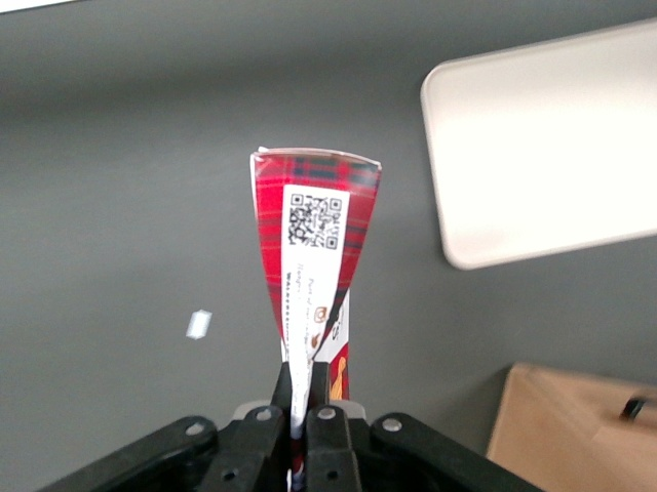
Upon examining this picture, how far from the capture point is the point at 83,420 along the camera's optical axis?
58.1 cm

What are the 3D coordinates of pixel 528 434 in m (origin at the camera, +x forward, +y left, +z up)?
(0.497, -0.247, -0.230)

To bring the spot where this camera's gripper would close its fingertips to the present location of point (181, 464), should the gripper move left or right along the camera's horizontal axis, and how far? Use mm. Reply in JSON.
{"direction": "left", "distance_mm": 26}

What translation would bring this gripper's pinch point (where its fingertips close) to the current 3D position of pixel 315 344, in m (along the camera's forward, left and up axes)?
(-0.041, -0.007, 0.024)

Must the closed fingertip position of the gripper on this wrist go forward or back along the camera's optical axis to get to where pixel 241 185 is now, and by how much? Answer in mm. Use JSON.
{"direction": "forward", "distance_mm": 365}

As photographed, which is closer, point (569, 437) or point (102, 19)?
point (569, 437)

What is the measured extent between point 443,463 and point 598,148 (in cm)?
57.3

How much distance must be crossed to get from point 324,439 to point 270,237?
0.192 feet

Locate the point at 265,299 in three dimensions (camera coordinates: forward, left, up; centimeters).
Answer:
(55.4, 9.2, -6.7)

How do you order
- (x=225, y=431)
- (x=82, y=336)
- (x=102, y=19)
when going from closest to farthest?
(x=225, y=431) → (x=102, y=19) → (x=82, y=336)

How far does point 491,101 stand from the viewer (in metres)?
0.512

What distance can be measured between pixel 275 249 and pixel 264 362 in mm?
482

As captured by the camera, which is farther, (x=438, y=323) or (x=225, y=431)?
(x=438, y=323)

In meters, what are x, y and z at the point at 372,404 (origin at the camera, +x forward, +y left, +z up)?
(0.580, -0.059, -0.224)

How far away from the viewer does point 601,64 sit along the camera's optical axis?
0.506 metres

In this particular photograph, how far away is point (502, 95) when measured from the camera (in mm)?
511

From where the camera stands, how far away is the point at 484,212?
536 millimetres

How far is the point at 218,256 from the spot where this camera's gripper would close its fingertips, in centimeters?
40.9

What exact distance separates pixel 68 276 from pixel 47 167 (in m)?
0.148

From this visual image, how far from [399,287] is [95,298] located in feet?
1.390

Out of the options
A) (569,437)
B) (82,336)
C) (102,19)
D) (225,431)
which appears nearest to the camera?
(225,431)

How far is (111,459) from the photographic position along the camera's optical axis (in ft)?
0.317

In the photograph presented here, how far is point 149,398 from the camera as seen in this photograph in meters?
0.576

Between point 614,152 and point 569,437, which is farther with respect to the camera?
point 614,152

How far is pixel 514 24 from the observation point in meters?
0.498

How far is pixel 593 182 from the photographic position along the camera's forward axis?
1.741ft

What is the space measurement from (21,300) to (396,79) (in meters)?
0.594
